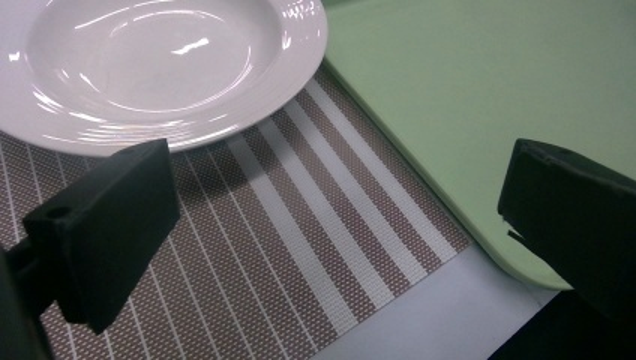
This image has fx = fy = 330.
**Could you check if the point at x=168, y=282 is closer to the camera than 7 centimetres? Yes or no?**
No

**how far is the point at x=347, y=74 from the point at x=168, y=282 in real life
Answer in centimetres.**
17.9 centimetres

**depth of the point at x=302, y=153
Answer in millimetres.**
204 millimetres

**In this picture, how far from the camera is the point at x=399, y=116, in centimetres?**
22.4 centimetres

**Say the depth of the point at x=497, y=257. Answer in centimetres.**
17.1 centimetres

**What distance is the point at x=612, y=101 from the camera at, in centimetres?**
25.4 centimetres

